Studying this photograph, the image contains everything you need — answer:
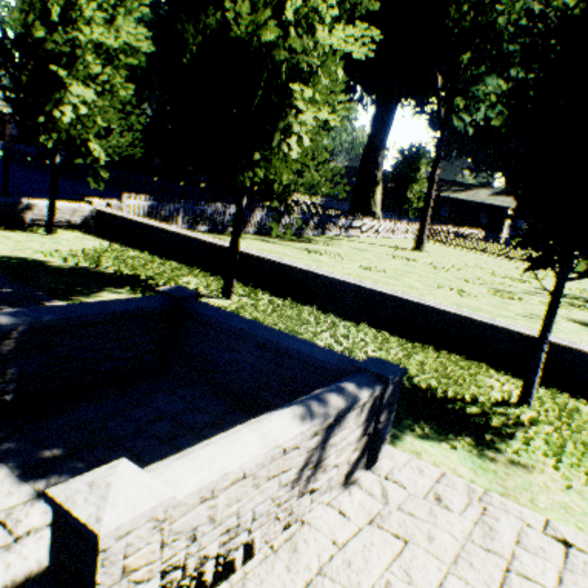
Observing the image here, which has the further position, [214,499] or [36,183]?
[36,183]

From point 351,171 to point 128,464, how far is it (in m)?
75.4

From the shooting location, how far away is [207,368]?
6501 mm

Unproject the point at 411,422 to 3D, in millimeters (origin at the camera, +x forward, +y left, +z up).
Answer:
(6376, -1580, -1704)

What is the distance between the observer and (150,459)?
482 centimetres

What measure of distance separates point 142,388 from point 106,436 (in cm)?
117

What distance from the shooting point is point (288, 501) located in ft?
13.0

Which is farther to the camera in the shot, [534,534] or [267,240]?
[267,240]

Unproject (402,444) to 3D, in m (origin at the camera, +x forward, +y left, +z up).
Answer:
(5.77, -1.32, -1.80)

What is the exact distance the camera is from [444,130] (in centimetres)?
2813

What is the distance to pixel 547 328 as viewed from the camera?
7189mm

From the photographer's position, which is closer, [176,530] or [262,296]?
[176,530]

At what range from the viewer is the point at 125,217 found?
52.3 feet

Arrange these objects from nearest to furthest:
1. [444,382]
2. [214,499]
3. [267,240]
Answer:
[214,499] → [444,382] → [267,240]

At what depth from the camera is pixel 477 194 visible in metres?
58.7

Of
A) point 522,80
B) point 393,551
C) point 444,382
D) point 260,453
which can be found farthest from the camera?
point 444,382

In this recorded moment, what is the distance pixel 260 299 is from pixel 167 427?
6.29m

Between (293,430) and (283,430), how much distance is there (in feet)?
0.28

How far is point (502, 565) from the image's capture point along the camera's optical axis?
396 cm

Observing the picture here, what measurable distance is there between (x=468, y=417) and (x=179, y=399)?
12.8 ft

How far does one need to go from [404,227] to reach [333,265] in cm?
2041

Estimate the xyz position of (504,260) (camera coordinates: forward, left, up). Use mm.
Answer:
(34463, -15364, 2392)

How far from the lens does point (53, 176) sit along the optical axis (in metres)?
14.6
